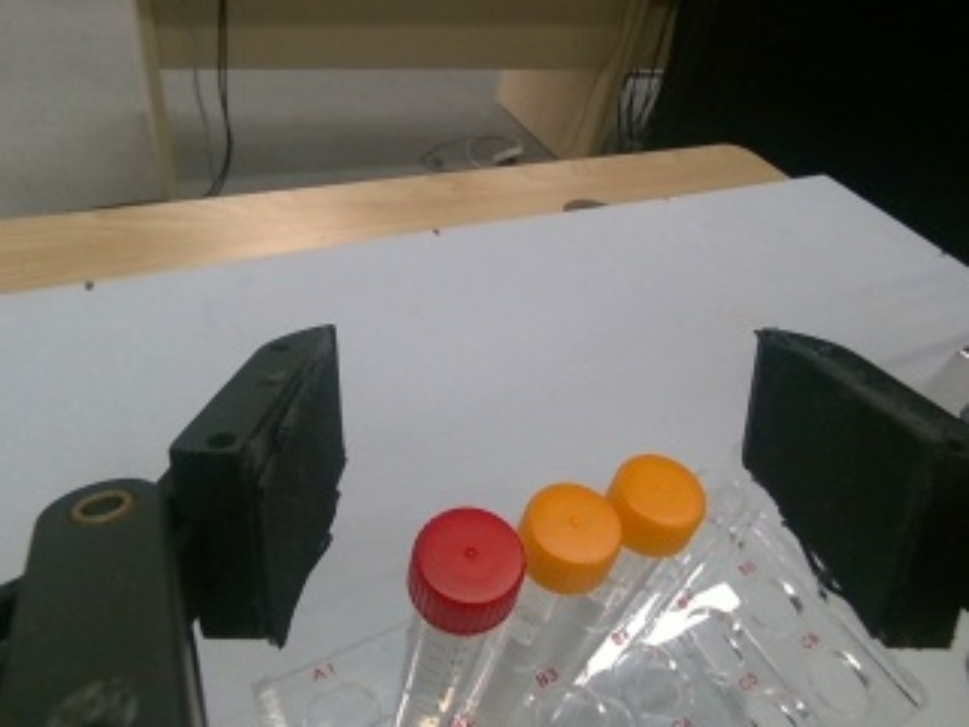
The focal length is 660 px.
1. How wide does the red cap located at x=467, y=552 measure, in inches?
0.8 in
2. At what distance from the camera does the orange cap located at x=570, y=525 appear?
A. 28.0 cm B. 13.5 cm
B.
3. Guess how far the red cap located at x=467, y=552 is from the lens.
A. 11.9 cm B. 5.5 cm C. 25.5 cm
A.
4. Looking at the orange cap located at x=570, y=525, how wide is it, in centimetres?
1.9 cm
